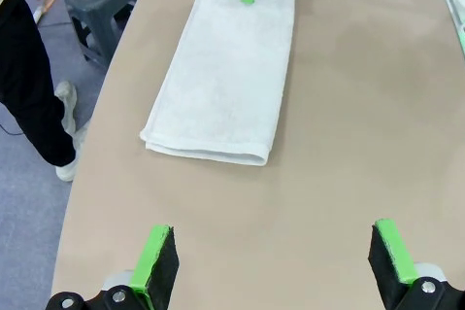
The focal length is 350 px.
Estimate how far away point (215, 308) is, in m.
0.37
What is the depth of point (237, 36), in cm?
54.5
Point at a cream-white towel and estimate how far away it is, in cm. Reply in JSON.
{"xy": [226, 70], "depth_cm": 51.4}
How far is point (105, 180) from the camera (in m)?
0.43
